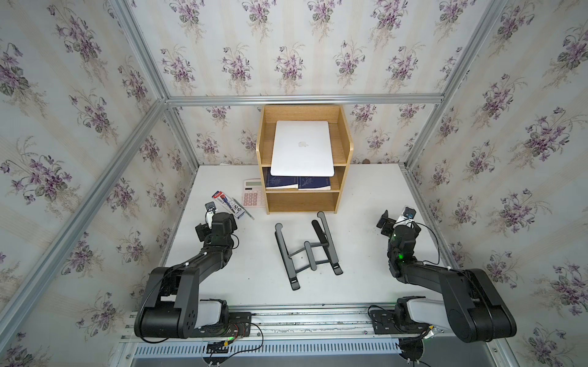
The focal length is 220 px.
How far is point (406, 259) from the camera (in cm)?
70.5
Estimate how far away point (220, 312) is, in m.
0.640
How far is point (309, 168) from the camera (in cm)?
74.9
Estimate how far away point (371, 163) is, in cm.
126.9
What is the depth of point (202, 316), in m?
0.541
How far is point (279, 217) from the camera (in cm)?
101.4
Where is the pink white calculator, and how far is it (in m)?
(253, 193), 1.081 m
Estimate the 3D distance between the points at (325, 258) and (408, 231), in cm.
34.4
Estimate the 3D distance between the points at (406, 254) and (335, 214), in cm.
37.8
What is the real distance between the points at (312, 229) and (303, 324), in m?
0.362
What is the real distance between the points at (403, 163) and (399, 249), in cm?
72.7
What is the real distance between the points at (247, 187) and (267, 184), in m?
0.232
